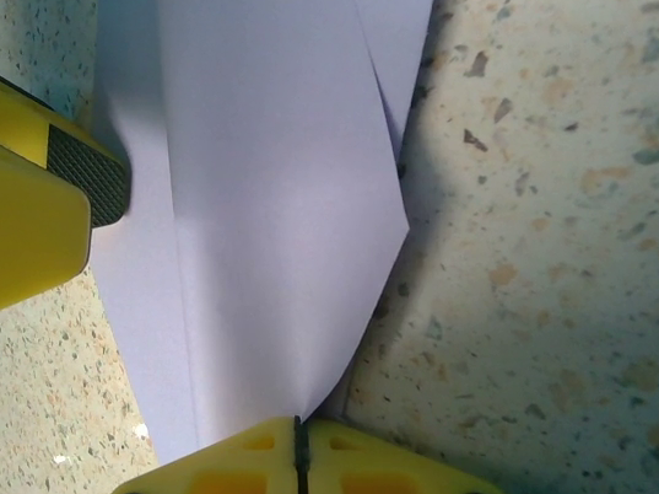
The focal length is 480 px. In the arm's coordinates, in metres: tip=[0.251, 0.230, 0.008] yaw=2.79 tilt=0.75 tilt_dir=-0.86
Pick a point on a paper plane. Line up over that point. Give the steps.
Paper plane: pixel (270, 210)
Spot straight below the gripper: (311, 437)
Gap right in the picture ≈ -0.005 m
Gap up in the picture ≈ 0.045 m
Picture right, in the arm's axes = (cos(yaw), sin(yaw)) = (cos(2.79), sin(2.79)) = (-0.939, 0.344)
Picture up, in the arm's axes = (-sin(yaw), cos(yaw)) = (-0.344, -0.939)
Move = gap right * picture right + gap up * picture up = -0.005 * (-0.939, 0.344) + 0.045 * (-0.344, -0.939) = (-0.011, -0.044) m
Target = tip + move = (0.251, 0.230) + (-0.011, -0.044) = (0.240, 0.186) m
Distance to move = sqrt((-0.011)^2 + (-0.044)^2) = 0.045 m
Lined up before moving (within 0.02 m)? 0.045 >= 0.02, so no
